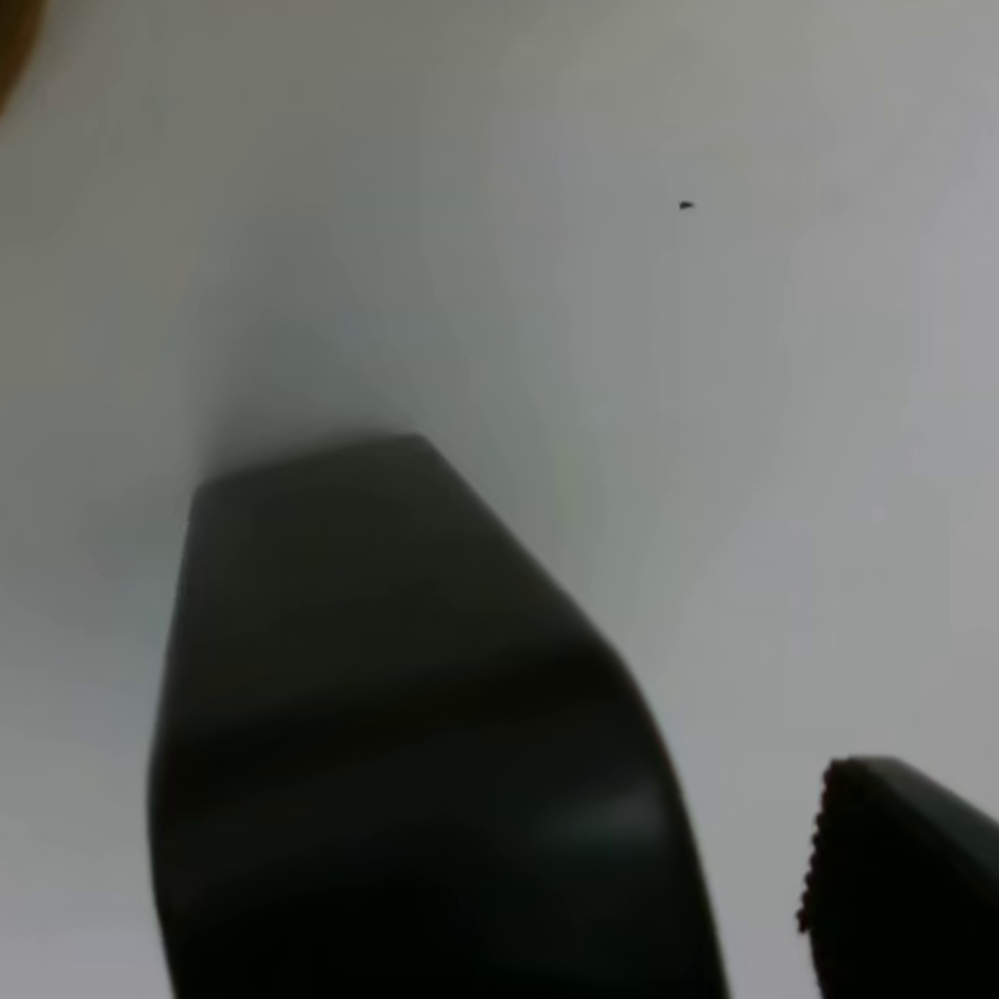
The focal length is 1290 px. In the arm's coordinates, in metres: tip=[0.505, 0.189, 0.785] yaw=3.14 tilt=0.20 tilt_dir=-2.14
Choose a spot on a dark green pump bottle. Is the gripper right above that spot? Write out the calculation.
Dark green pump bottle: pixel (403, 659)
Where the gripper would land: (329, 621)
Gap right in the image ~ -0.002 m
Gap up in the image ~ 0.025 m (measured in the arm's xy plane; from this camera angle, the point appears below the landing spot)
Image right, in the arm's axes = (cos(yaw), sin(yaw)) = (cos(3.14), sin(3.14)) = (-1.000, 0.002)
Image up, in the arm's axes = (-sin(yaw), cos(yaw)) = (-0.002, -1.000)
Move = gap right * image right + gap up * image up = -0.002 * (-1.000, 0.002) + 0.025 * (-0.002, -1.000) = (0.002, -0.025) m
Goal = tip + move = (0.505, 0.189) + (0.002, -0.025) = (0.507, 0.164) m
Length of the move = sqrt(0.002**2 + (-0.025)**2) = 0.025 m
Lined up (within 0.02 m)? 0.025 >= 0.02, so no
